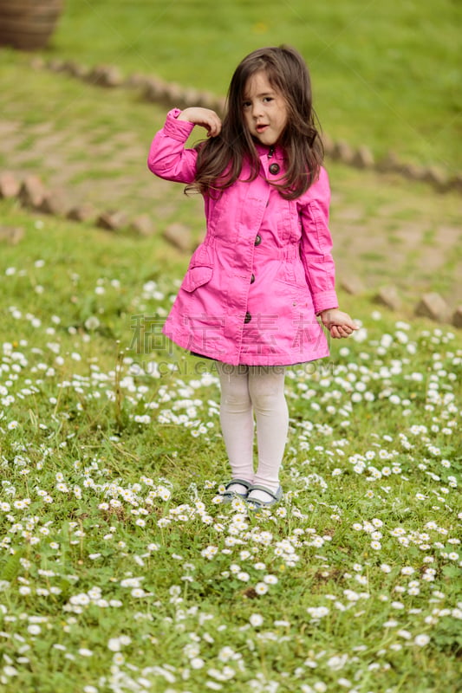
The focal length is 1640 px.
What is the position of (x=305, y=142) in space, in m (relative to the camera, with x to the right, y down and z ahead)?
(0.26, -0.71, 5.72)

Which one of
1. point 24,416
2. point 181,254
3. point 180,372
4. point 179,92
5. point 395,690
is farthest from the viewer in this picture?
point 179,92

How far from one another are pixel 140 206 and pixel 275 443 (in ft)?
23.0

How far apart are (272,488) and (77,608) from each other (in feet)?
5.46

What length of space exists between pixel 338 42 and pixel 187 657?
63.7ft

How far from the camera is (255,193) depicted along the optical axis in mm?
5695

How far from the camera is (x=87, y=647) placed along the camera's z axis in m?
4.63

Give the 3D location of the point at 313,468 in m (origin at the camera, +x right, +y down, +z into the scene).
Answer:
(0.35, 0.52, 7.00)

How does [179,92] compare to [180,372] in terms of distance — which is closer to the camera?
[180,372]

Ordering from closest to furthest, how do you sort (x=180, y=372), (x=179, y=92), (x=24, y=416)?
1. (x=24, y=416)
2. (x=180, y=372)
3. (x=179, y=92)

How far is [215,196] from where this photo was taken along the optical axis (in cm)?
582

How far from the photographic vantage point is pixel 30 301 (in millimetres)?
9484

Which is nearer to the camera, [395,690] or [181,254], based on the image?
[395,690]

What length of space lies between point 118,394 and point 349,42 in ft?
55.9

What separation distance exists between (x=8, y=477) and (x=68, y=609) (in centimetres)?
154

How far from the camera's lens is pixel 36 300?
31.1 feet

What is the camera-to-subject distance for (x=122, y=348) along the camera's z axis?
29.1ft

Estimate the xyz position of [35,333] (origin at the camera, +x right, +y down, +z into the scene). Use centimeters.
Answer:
(-105, -7, 882)

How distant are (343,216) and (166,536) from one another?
27.0ft

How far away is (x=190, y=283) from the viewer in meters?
5.87

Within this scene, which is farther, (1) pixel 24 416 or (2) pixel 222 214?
(1) pixel 24 416

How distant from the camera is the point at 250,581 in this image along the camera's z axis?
17.3ft

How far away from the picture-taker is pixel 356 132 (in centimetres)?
1772
